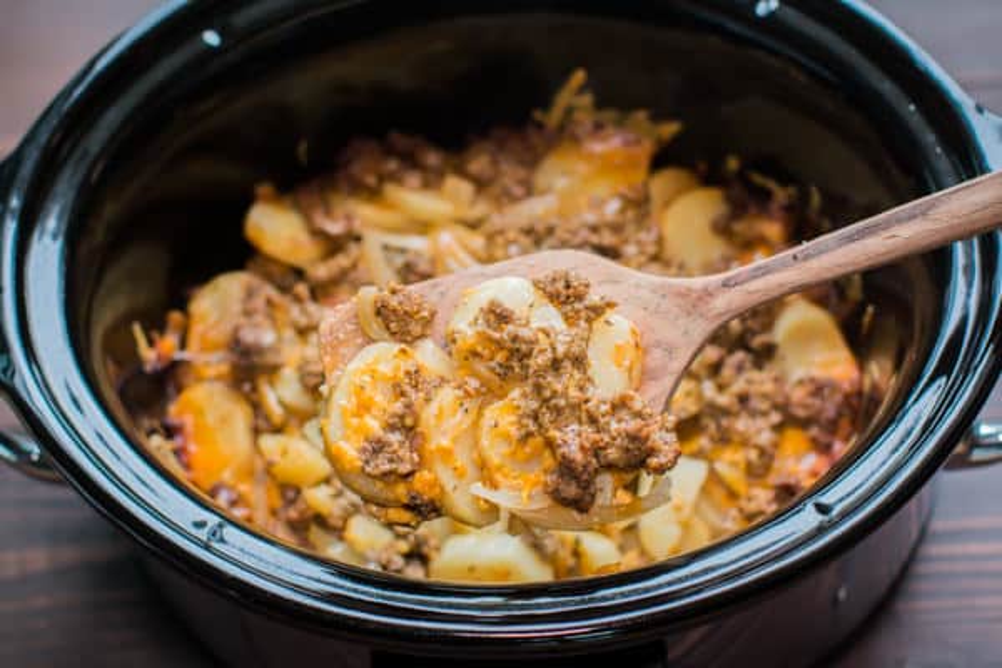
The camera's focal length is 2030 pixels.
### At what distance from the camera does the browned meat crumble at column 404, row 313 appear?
Its depth is about 23.4in.

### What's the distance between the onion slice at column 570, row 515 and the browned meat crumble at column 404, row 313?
Just about 3.1in.

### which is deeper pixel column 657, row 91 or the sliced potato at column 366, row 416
Farther: pixel column 657, row 91

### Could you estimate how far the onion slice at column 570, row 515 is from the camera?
22.4in.

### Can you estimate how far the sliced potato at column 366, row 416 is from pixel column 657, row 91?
8.6in or so.

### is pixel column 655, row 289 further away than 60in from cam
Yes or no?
no

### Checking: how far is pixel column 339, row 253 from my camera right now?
I'd say 29.3in.

